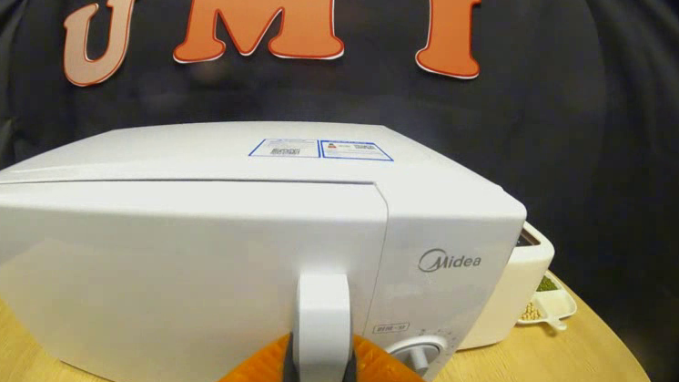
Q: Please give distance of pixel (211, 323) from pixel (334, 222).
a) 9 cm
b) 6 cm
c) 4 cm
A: a) 9 cm
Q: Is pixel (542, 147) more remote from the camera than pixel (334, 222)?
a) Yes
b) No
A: a) Yes
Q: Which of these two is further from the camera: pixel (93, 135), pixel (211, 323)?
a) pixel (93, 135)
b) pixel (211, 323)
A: a) pixel (93, 135)
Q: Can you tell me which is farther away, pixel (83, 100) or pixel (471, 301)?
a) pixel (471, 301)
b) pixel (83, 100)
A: b) pixel (83, 100)
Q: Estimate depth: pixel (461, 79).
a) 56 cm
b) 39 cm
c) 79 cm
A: a) 56 cm
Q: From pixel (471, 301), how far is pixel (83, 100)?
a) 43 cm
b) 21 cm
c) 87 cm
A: c) 87 cm
